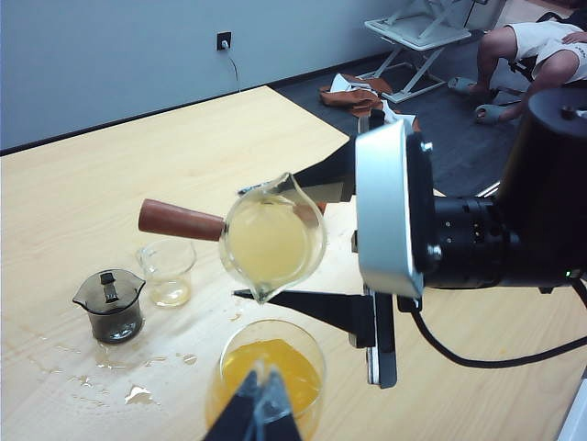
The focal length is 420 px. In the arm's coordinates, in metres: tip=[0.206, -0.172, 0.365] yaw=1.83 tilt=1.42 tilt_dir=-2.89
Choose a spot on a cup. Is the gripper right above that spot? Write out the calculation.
Cup: at (272, 241)
Spot straight below the gripper: below the image
Gap right in the image ≈ -0.003 m
Gap up in the image ≈ 0.133 m
Image right, in the arm's axes = (cos(yaw), sin(yaw)) = (cos(1.83), sin(1.83)) = (-0.256, 0.967)
Image up, in the arm's axes = (-sin(yaw), cos(yaw)) = (-0.967, -0.256)
Move = gap right × image right + gap up × image up = -0.003 × (-0.256, 0.967) + 0.133 × (-0.967, -0.256) = (-0.128, -0.037) m
New position = tip + move = (0.206, -0.172) + (-0.128, -0.037) = (0.078, -0.209) m
Length of the move = √((-0.128)² + (-0.037)²) = 0.133 m
Lined up (within 0.02 m)? 0.133 ≥ 0.02, so no
